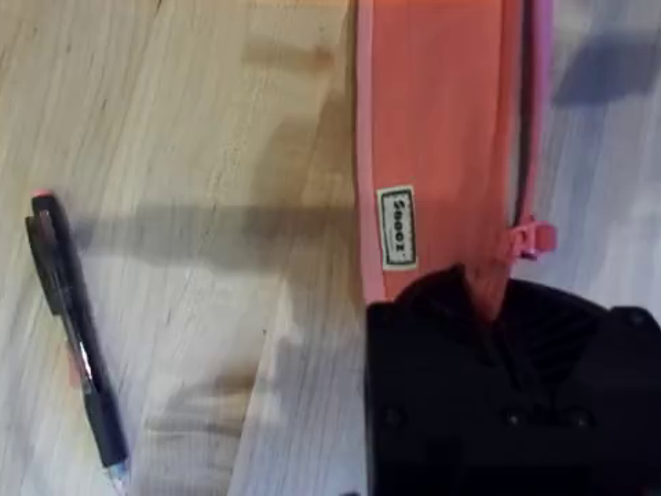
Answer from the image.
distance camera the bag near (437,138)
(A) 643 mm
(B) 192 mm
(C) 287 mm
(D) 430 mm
(B) 192 mm
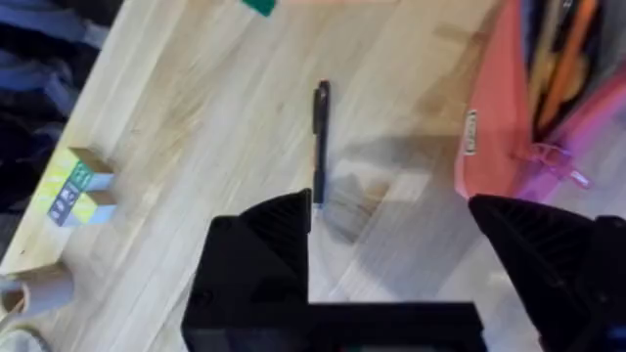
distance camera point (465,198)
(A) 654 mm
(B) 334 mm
(B) 334 mm
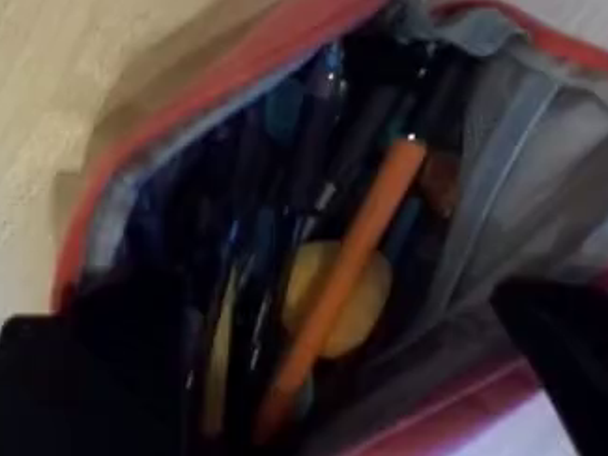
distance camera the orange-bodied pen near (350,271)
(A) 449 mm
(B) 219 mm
(B) 219 mm
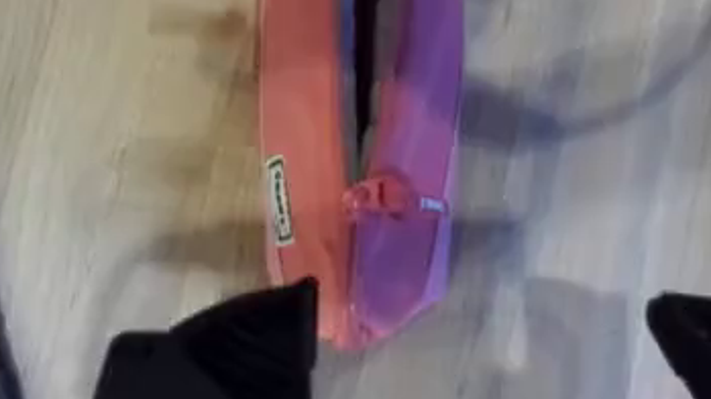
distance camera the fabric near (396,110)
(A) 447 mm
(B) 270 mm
(B) 270 mm
